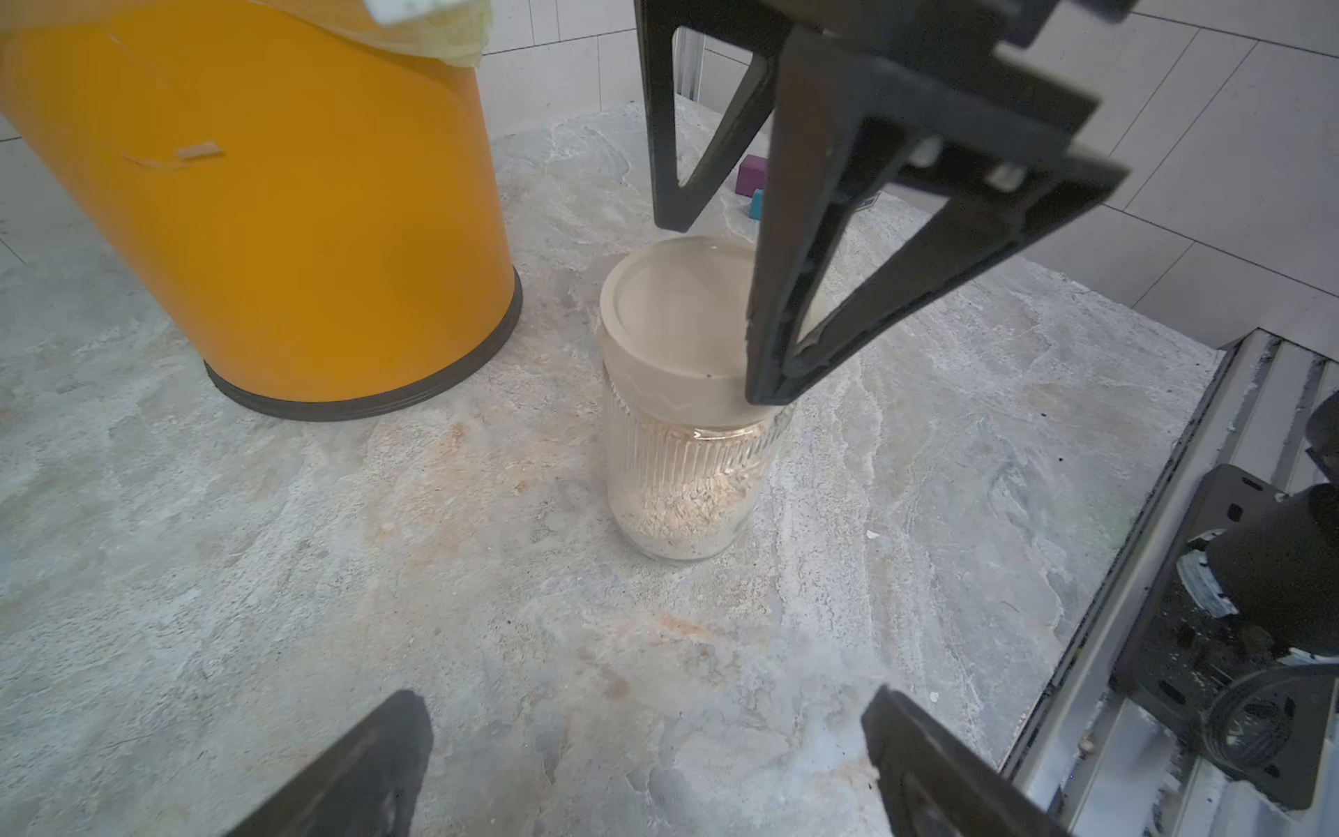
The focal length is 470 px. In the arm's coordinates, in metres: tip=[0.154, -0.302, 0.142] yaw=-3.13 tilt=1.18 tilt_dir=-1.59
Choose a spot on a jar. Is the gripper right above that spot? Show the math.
Jar: at (681, 464)
Going straight down, the gripper lands at: (633, 787)
Offset right in the picture ~ 0.015 m
Offset up in the picture ~ 0.088 m
Picture right, in the arm's axes = (cos(yaw), sin(yaw)) = (cos(-3.13), sin(-3.13)) = (-1.000, -0.012)
Picture up, in the arm's axes = (-sin(yaw), cos(yaw)) = (0.012, -1.000)
Move = offset right * picture right + offset up * picture up = 0.015 * (-1.000, -0.012) + 0.088 * (0.012, -1.000) = (-0.014, -0.088) m
New position = tip + move = (0.154, -0.302) + (-0.014, -0.088) = (0.140, -0.390) m
Distance to move = sqrt((-0.014)**2 + (-0.088)**2) = 0.089 m
Lined up (within 0.02 m)? 0.089 >= 0.02, so no
